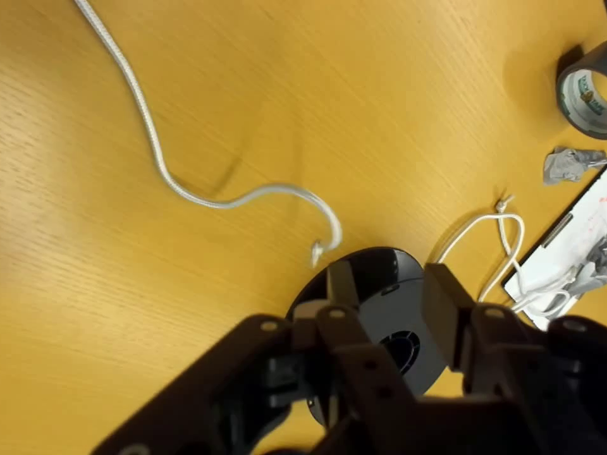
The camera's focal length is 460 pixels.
- Between point <492, 356> and point <235, 126>, what's closest to the camera? Tell me briefly.
- Between point <492, 356> and point <235, 126>, the one closer to the camera is point <492, 356>.
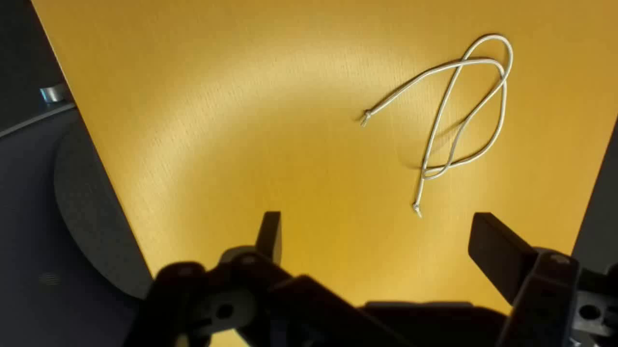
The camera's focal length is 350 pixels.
- Between point <554, 61> and point <524, 316>, what's closest to the camera? Tell me briefly.
- Between point <554, 61> and point <524, 316>, the one closer to the camera is point <524, 316>.
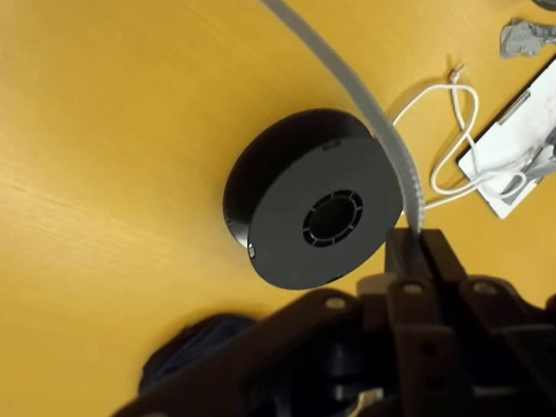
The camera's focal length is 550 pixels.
- Between point <64, 211> and point <400, 219>, what's closest to the camera? Tell me briefly.
- Between point <64, 211> and point <400, 219>, the one closer to the camera is point <64, 211>.
